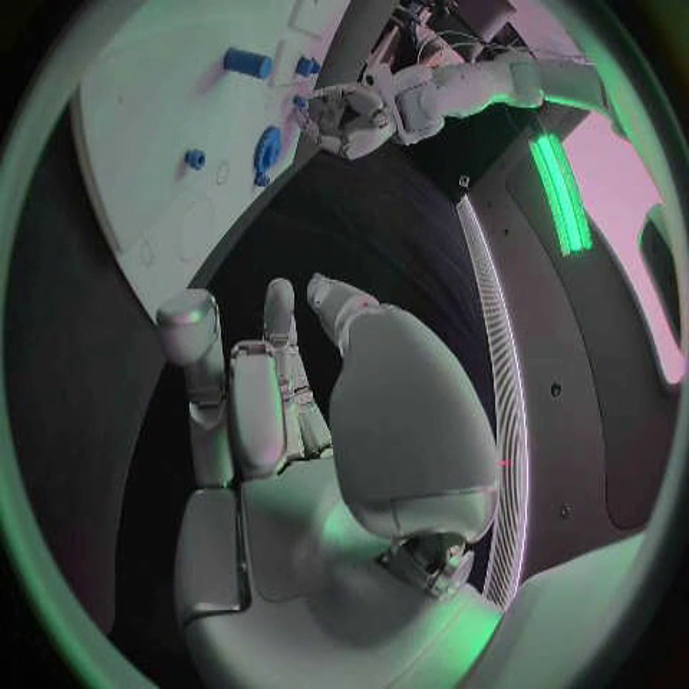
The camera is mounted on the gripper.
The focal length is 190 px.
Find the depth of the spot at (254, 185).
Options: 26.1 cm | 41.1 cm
26.1 cm
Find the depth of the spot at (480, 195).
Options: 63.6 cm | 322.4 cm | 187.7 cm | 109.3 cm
187.7 cm
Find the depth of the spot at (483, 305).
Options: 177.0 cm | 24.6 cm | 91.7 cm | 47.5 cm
177.0 cm
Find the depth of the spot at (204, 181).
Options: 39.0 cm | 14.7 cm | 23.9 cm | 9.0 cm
14.7 cm
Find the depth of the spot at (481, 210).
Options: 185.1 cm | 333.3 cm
185.1 cm
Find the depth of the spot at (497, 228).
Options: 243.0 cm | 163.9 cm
163.9 cm
